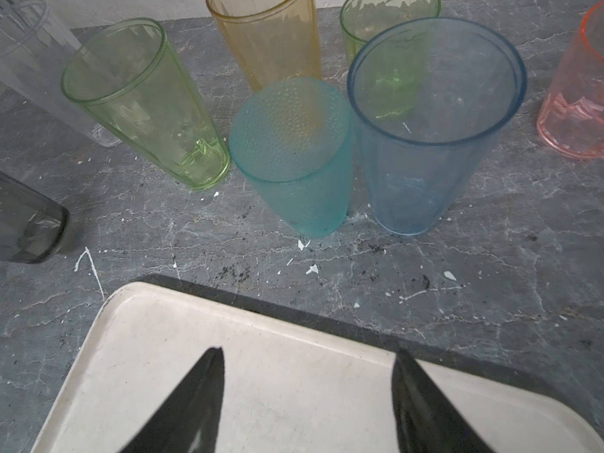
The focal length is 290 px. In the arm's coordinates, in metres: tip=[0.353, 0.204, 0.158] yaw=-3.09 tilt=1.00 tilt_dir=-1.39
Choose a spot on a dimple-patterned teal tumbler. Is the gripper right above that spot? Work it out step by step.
Dimple-patterned teal tumbler: pixel (291, 150)
Where the gripper would land: (342, 368)
Error right in the picture ≈ -0.013 m
Error up in the picture ≈ 0.106 m
Picture right, in the arm's axes = (cos(yaw), sin(yaw)) = (cos(-3.09), sin(-3.09)) = (-0.999, -0.052)
Picture up, in the arm's axes = (-sin(yaw), cos(yaw)) = (0.052, -0.999)
Move = error right × picture right + error up × picture up = -0.013 × (-0.999, -0.052) + 0.106 × (0.052, -0.999) = (0.018, -0.105) m
New position = tip + move = (0.353, 0.204) + (0.018, -0.105) = (0.371, 0.099) m
Distance to move = √(0.018² + (-0.105)²) = 0.107 m
Lined up (within 0.02 m)? 0.107 ≥ 0.02, so no
